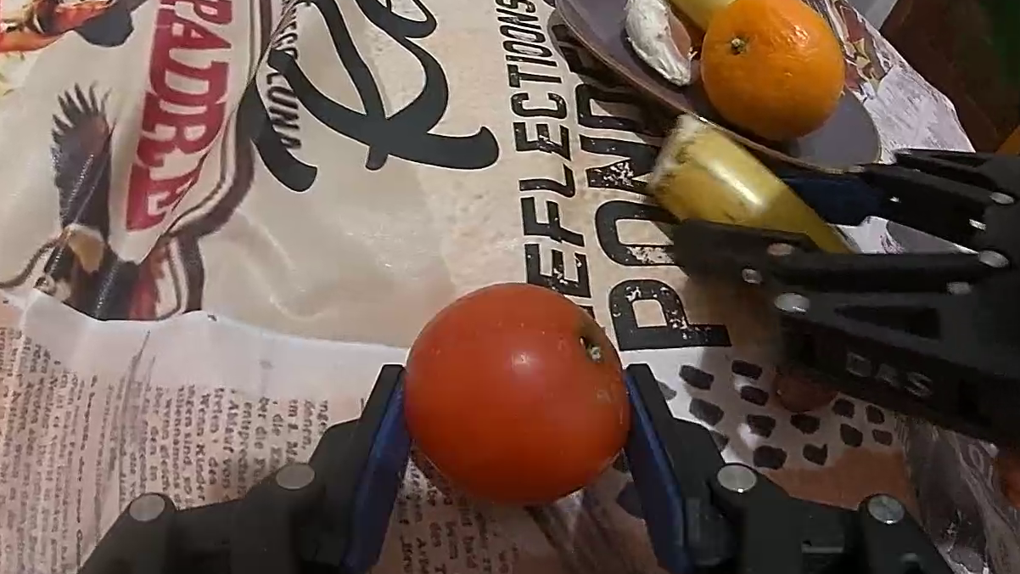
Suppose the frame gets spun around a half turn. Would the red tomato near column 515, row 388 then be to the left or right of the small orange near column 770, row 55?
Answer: right
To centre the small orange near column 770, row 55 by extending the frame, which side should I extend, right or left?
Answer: right
